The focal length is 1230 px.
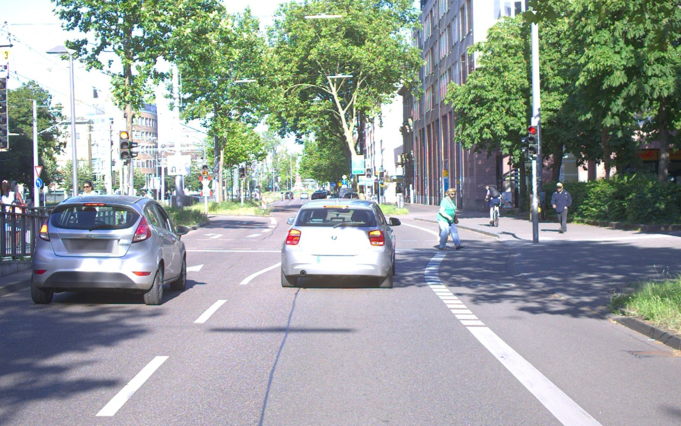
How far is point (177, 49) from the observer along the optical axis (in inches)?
1512

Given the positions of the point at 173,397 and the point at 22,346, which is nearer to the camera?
the point at 173,397

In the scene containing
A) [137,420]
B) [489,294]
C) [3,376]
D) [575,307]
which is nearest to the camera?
[137,420]

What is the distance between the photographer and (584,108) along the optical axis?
4932 centimetres

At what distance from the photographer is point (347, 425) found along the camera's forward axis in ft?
26.7

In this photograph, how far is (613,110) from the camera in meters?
44.1

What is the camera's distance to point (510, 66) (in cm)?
5514

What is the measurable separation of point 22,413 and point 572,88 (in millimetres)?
43502

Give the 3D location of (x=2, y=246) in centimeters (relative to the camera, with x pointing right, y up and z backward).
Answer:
(-529, -52, -1926)

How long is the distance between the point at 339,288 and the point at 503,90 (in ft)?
119

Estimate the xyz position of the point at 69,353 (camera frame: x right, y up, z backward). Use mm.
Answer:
(-2547, -1315, -11573)

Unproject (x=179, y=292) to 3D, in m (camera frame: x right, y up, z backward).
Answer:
(-2.41, -1.18, -18.44)

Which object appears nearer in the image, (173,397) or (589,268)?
(173,397)

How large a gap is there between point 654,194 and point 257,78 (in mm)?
42141

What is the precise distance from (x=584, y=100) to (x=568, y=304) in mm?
32989

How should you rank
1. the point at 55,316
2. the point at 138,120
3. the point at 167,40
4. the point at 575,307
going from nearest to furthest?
the point at 55,316, the point at 575,307, the point at 167,40, the point at 138,120

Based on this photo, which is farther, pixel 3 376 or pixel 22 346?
pixel 22 346

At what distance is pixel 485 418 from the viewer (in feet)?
27.4

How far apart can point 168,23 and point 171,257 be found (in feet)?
70.9

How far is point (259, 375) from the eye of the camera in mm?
10400

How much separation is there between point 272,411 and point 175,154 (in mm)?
50593

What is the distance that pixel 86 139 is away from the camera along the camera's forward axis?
27217mm

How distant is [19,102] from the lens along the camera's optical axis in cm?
2797
